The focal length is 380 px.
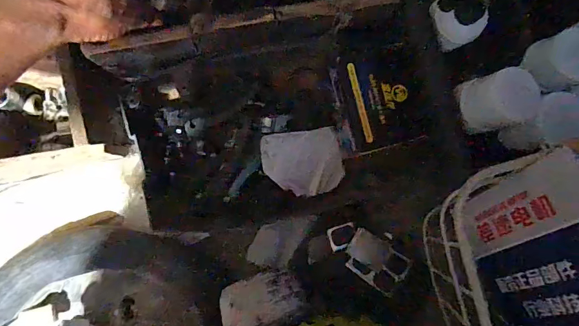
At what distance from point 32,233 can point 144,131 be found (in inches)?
8.45

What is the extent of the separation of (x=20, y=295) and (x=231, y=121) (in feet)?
1.129

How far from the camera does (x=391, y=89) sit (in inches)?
19.28

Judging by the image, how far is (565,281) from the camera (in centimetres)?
32.6

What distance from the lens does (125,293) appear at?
0.524 metres

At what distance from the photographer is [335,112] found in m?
0.529

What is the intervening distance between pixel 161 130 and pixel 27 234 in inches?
9.27

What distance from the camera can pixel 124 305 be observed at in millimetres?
525

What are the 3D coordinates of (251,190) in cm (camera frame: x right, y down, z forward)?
(-5.4, 3.9, 54.0)

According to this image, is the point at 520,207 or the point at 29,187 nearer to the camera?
the point at 520,207

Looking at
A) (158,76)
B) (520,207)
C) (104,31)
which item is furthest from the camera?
(158,76)

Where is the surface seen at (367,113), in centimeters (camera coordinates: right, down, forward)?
(9.9, -6.3, 48.5)

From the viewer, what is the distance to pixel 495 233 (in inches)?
15.48

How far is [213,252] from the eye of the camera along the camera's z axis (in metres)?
0.540

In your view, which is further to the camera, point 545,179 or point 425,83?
point 425,83

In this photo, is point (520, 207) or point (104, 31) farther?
point (520, 207)

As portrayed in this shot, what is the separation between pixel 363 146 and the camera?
529 mm

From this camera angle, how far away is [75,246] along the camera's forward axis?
468 mm

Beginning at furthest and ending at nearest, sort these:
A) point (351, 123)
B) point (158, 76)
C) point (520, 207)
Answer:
point (351, 123), point (158, 76), point (520, 207)

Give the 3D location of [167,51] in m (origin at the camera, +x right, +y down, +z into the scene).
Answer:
(-0.149, -0.135, 0.465)

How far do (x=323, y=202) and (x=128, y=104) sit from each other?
28.7 centimetres

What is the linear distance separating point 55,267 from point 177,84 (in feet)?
0.879

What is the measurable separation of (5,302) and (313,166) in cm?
42.3
